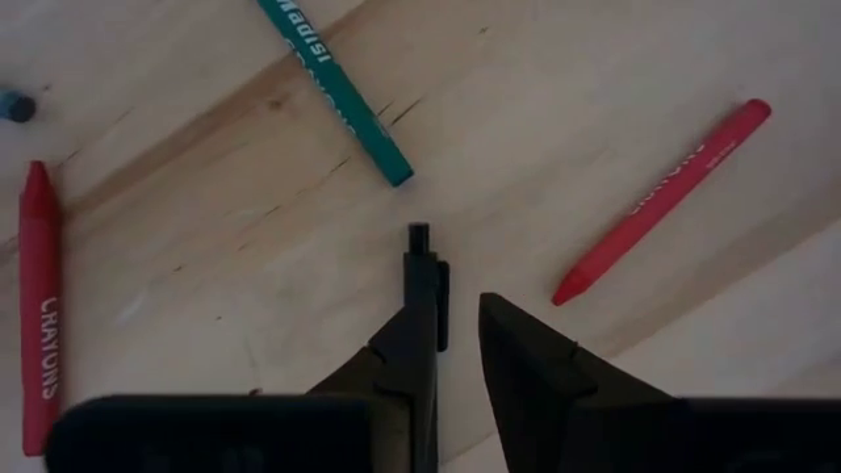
Determine how far the end effector tips are from the teal paper-wrapped crayon @ column 310, row 45. 0.084 m.
